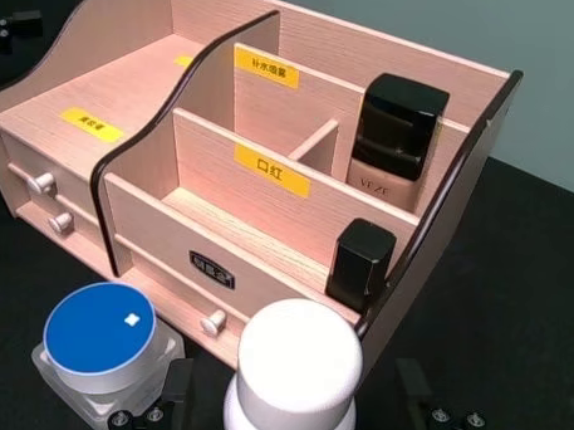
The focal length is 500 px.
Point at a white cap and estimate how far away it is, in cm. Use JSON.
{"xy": [300, 355], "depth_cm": 13.7}
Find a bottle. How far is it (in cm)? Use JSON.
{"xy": [401, 110], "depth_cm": 23.2}
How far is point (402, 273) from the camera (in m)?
0.22
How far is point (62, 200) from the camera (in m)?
0.32
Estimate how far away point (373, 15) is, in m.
0.47
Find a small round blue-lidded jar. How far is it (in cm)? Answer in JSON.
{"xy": [99, 333], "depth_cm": 23.9}
